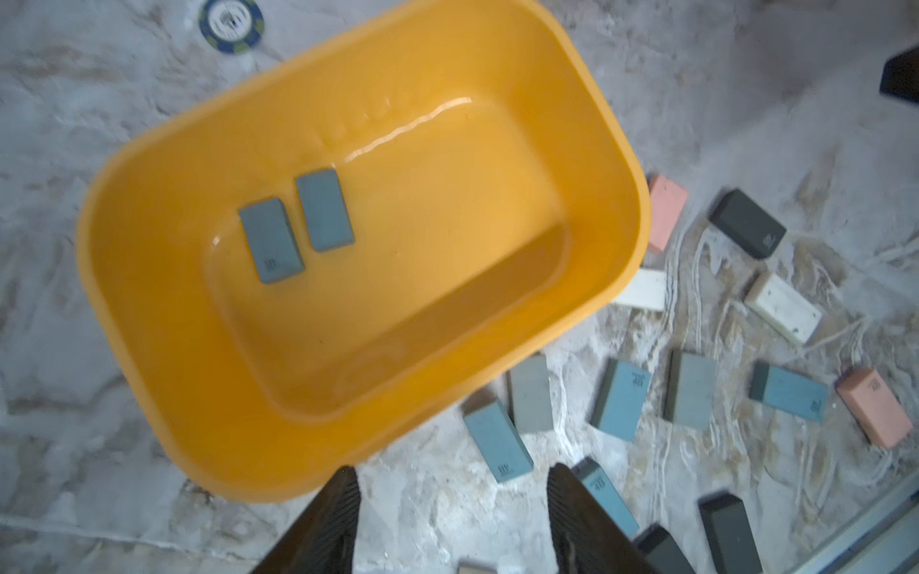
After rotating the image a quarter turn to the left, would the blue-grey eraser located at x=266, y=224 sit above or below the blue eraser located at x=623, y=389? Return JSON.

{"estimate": "below"}

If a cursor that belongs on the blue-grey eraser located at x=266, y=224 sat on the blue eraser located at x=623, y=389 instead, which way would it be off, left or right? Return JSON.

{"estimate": "right"}

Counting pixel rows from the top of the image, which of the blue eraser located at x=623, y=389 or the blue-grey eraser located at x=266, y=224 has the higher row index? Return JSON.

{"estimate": "the blue eraser"}

